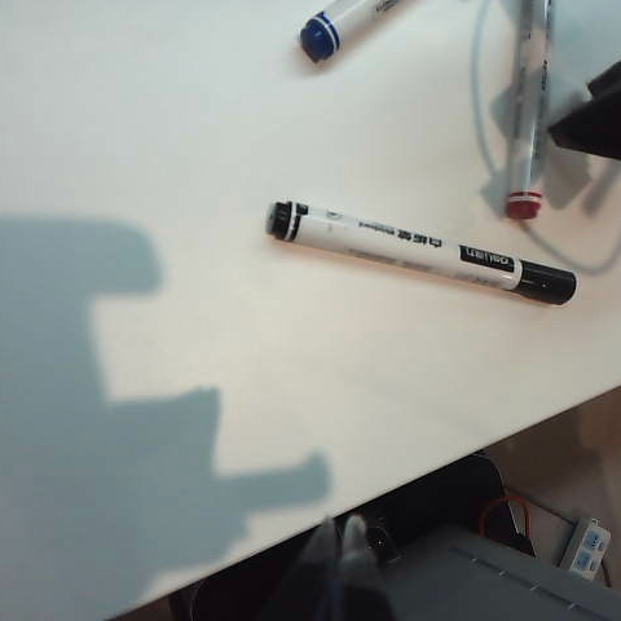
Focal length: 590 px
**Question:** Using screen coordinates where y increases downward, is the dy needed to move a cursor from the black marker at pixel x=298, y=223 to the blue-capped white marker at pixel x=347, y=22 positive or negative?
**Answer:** negative

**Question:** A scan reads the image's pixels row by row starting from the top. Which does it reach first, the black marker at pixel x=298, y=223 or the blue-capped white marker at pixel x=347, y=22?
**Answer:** the blue-capped white marker

